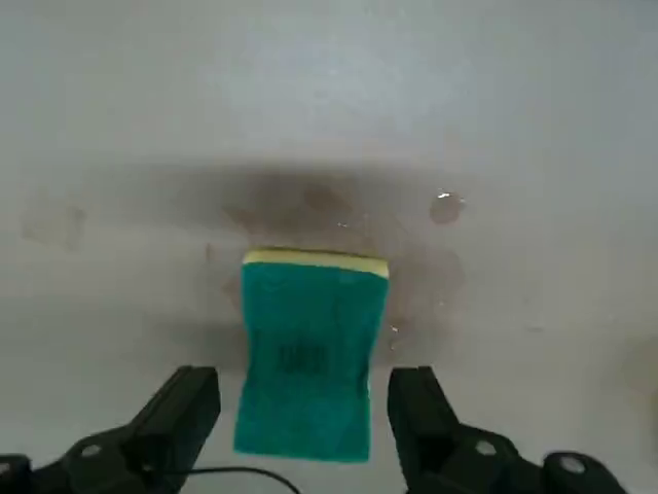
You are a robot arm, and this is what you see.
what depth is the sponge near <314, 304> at Close to 0.180 metres.
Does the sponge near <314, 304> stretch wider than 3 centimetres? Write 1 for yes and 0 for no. 1
